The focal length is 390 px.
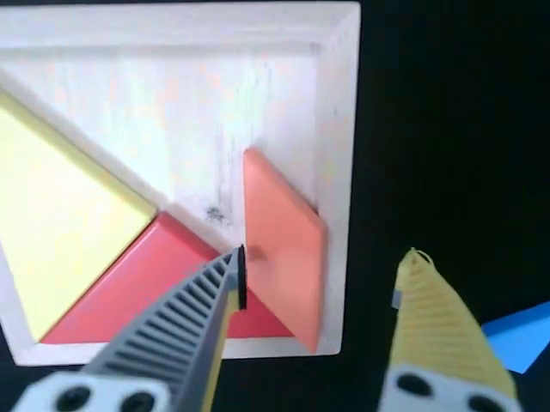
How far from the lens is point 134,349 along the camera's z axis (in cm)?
8.6

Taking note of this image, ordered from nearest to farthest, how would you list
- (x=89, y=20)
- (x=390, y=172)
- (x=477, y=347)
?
(x=477, y=347) < (x=89, y=20) < (x=390, y=172)

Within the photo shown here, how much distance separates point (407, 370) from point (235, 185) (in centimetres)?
7.7

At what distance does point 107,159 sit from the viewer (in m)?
0.125

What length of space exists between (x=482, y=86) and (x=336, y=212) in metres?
0.061

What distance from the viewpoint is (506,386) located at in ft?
0.244

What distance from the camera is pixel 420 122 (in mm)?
129

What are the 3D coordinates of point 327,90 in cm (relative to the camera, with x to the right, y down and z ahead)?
(1.9, -3.4, 11.9)

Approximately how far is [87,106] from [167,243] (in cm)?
5.0

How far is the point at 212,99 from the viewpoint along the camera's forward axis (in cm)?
12.1

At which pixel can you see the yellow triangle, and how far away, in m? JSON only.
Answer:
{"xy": [70, 232], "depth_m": 0.128}

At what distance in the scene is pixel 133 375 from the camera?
79 millimetres

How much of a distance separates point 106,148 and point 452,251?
0.420 feet

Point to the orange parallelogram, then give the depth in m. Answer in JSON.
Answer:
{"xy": [284, 240], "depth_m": 0.134}

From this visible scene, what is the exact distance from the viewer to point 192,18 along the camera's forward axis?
4.44 inches

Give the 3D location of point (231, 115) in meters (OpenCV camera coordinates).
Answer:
(-0.011, -0.027, 0.122)

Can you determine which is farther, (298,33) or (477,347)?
(298,33)

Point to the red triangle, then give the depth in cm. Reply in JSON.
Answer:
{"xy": [145, 283], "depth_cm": 13.7}

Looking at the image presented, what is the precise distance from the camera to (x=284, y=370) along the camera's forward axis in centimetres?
16.6

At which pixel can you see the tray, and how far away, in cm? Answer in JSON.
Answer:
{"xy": [344, 128], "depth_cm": 12.4}
